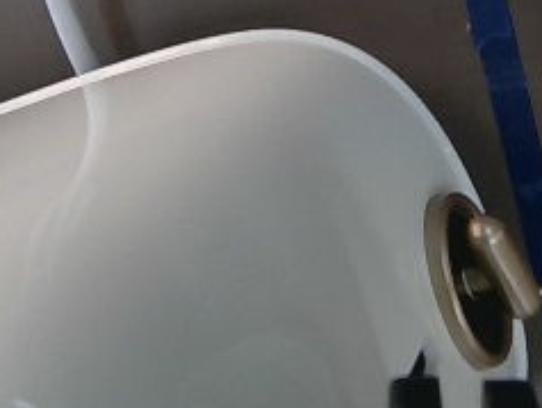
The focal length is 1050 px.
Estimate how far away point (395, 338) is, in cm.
19.5
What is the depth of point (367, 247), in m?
0.201
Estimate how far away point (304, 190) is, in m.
0.197
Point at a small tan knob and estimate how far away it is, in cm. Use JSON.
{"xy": [472, 281], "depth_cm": 22.9}
